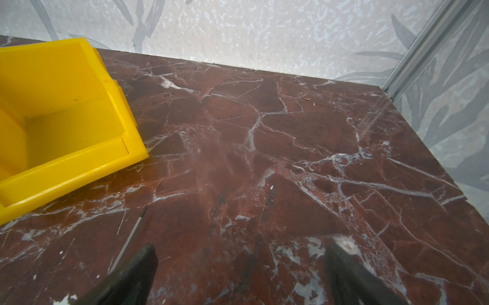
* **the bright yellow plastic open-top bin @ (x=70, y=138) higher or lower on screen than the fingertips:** higher
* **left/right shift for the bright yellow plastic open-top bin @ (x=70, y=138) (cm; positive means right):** -21.7
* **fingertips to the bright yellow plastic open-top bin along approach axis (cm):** 13.8
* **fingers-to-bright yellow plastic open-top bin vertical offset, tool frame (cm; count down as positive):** -0.7
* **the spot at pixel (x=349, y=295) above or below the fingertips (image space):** below
